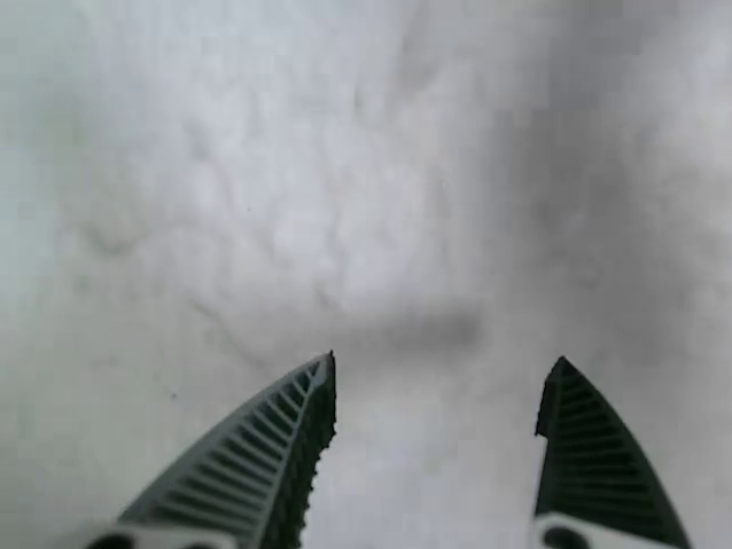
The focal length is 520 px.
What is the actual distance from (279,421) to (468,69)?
0.095 m

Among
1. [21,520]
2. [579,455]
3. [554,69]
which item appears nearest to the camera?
[579,455]

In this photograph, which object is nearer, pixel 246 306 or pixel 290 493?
pixel 290 493

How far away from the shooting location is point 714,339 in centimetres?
13.2

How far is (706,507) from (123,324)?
0.534 feet

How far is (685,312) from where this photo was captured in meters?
0.132

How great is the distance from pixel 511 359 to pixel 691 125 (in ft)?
0.234

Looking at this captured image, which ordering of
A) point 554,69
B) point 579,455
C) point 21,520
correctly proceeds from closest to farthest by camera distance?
point 579,455, point 554,69, point 21,520

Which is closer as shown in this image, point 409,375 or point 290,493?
point 290,493

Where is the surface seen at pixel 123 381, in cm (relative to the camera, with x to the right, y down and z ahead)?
(-6.8, 3.0, 14.7)

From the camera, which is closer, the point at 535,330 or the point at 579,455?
the point at 579,455

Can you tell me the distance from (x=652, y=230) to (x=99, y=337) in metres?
0.149

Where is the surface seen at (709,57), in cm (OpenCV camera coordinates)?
(8.2, -5.2, 12.5)

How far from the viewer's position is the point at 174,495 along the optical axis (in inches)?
3.35

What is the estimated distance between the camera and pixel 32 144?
14.3 cm

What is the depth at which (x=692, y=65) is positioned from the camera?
0.126m

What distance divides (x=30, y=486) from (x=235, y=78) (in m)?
0.132

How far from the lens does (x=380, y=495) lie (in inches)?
5.63

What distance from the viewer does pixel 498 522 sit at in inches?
5.56

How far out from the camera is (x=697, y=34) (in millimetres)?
125

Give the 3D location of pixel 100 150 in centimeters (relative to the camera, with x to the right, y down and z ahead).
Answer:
(-7.3, -3.4, 14.1)

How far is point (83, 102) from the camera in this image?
0.141m

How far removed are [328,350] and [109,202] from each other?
0.239 feet
